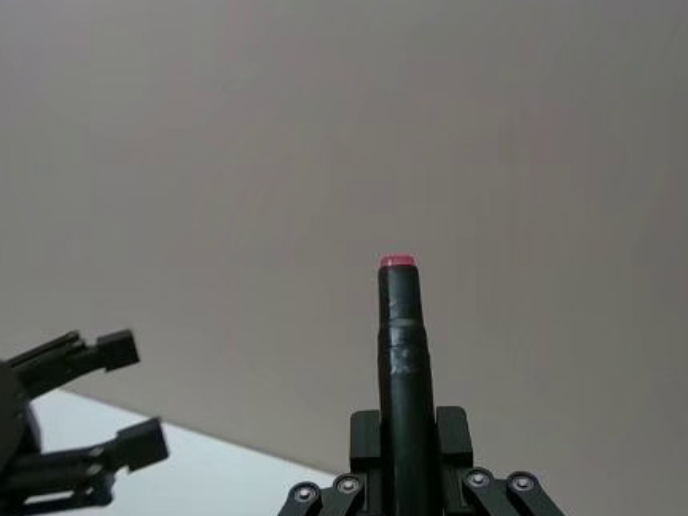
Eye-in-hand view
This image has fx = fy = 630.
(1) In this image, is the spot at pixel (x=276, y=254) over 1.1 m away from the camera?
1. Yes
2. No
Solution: 2. No
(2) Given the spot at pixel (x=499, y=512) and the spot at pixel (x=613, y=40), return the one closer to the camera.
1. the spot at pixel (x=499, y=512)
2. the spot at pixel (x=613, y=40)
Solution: 1. the spot at pixel (x=499, y=512)
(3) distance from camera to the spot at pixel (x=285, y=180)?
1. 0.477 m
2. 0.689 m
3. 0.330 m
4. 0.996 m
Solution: 1. 0.477 m
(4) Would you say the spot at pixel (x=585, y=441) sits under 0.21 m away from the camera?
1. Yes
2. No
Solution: 2. No
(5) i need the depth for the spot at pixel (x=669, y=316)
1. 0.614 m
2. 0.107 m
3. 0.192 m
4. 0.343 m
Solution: 4. 0.343 m
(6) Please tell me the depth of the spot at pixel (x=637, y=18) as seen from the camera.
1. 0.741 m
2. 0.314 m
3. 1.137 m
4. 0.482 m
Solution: 2. 0.314 m
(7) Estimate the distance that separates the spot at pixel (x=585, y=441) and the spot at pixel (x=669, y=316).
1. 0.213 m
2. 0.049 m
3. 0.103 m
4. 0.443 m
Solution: 3. 0.103 m
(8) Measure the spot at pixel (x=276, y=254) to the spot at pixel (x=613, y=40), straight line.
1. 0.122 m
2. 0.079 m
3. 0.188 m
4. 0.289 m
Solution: 4. 0.289 m
